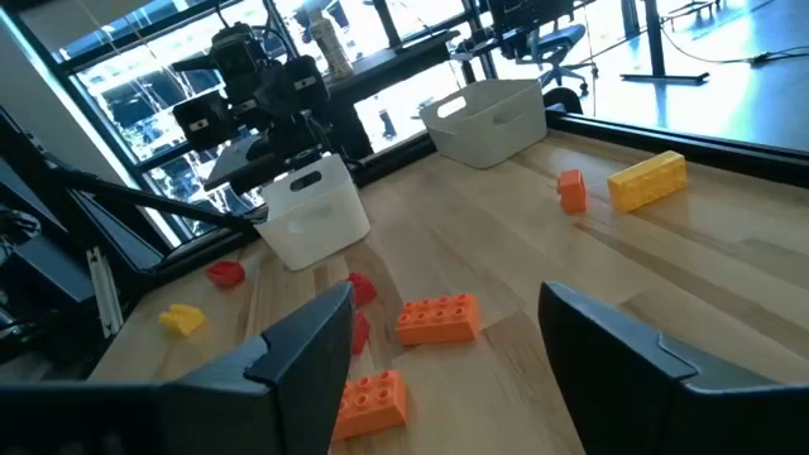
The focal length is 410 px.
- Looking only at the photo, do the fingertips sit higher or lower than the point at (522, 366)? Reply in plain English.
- The fingertips are higher in the photo.
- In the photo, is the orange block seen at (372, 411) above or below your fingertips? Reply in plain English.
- The orange block seen at (372, 411) appears below the fingertips in the photo.
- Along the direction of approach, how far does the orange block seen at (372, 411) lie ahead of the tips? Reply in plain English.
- Something like 11.5 cm.
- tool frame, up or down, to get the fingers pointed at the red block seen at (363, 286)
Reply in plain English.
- Move down.
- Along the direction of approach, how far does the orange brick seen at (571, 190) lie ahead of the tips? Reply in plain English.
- Something like 29.7 cm.
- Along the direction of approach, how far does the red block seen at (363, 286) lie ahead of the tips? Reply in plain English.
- Something like 27.6 cm.
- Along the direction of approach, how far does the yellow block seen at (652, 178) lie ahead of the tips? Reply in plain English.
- Something like 26.4 cm.
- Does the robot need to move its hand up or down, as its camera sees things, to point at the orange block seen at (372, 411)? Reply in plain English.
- Down, as the camera sees it.
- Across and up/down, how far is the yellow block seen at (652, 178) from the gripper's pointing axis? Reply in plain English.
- You'd move 20.7 cm right and 3.1 cm down.
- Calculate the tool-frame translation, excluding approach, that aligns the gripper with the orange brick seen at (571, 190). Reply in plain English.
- Go 14.8 cm right and 5.1 cm down.
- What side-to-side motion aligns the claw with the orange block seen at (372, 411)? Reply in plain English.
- I'd say 3.7 cm left.
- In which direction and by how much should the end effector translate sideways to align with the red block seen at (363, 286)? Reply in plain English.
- Something like 6.0 cm left.
